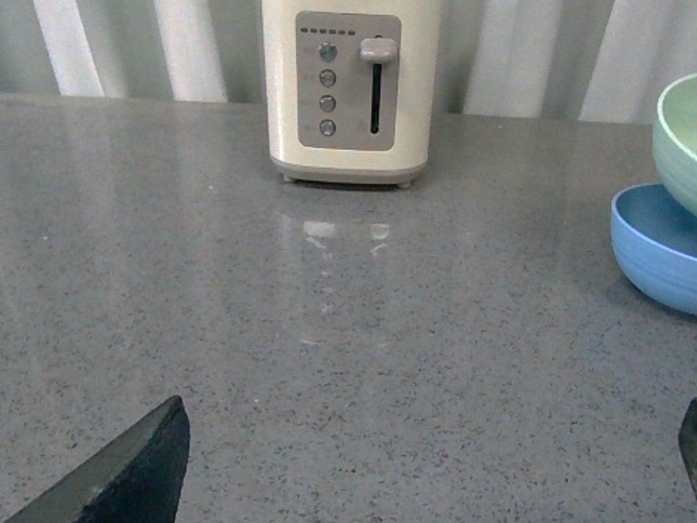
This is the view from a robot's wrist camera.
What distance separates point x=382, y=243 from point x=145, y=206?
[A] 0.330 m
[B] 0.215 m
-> [B] 0.215 m
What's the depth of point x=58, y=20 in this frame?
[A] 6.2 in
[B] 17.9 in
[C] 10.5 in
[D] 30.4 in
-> [D] 30.4 in
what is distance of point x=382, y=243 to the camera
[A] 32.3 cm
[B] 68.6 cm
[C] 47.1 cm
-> [C] 47.1 cm
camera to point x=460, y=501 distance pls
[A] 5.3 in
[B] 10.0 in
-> [B] 10.0 in
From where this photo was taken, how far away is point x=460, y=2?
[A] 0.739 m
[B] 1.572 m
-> [A] 0.739 m
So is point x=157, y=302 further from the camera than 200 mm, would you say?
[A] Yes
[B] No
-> [A] Yes
